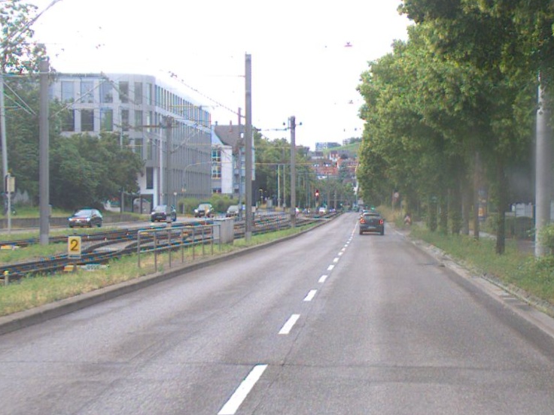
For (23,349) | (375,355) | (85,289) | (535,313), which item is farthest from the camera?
(85,289)

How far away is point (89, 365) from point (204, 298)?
30.5 ft

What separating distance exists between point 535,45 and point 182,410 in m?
21.9

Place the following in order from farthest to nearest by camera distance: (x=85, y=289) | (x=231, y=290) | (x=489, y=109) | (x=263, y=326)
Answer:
(x=489, y=109)
(x=231, y=290)
(x=85, y=289)
(x=263, y=326)

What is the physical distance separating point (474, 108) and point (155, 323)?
20968mm

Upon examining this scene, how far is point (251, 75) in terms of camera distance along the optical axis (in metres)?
53.7

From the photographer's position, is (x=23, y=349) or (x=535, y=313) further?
(x=535, y=313)

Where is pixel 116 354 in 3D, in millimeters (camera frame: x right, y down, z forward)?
(-1651, 1453, 12836)

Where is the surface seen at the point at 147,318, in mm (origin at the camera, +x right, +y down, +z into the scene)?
(-1817, 1490, 17436)

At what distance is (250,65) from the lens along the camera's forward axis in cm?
5363

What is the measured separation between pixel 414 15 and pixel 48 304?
21.7 feet

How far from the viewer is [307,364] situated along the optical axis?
39.9 ft

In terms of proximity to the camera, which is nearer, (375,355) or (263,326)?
(375,355)

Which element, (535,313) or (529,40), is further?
(529,40)

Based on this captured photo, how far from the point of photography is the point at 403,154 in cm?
6471

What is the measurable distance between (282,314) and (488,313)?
10.4 feet

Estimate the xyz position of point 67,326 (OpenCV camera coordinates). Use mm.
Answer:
(-2685, 1469, 16044)

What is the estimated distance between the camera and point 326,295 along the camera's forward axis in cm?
2216

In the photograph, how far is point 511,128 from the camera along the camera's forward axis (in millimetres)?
34647

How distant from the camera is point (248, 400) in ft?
32.3

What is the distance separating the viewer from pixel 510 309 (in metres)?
19.6

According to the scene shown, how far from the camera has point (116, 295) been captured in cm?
2139

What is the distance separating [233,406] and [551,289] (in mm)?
12075
